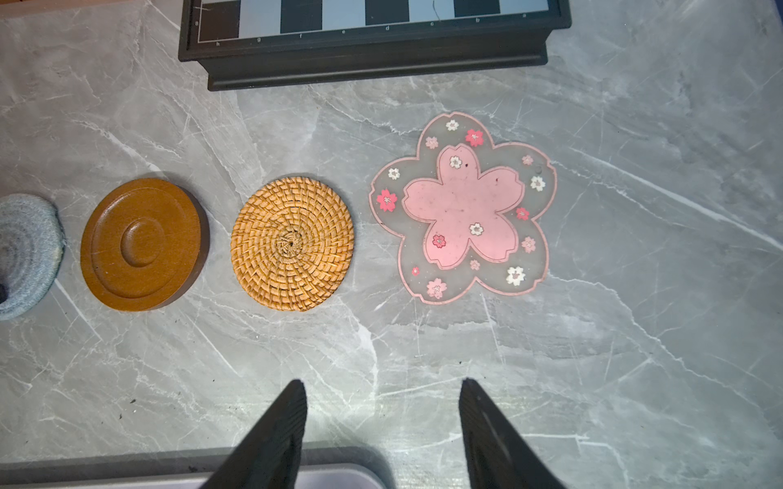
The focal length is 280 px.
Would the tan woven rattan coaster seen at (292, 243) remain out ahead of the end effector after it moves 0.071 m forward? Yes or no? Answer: Yes
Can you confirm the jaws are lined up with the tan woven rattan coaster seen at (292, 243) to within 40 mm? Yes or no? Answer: No
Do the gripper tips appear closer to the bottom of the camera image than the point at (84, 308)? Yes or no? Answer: Yes.
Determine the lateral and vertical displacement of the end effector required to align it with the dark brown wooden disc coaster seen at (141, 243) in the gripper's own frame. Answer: It's 0.208 m to the left and 0.026 m down.
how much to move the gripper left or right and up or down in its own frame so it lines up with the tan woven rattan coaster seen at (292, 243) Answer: The alignment correction needed for the tan woven rattan coaster seen at (292, 243) in the gripper's own frame is 0.073 m to the left and 0.023 m down.
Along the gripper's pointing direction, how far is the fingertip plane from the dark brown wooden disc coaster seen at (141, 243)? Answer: Something like 0.153 m.
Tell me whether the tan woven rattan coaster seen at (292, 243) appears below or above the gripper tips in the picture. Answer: In the picture, the tan woven rattan coaster seen at (292, 243) is above the gripper tips.
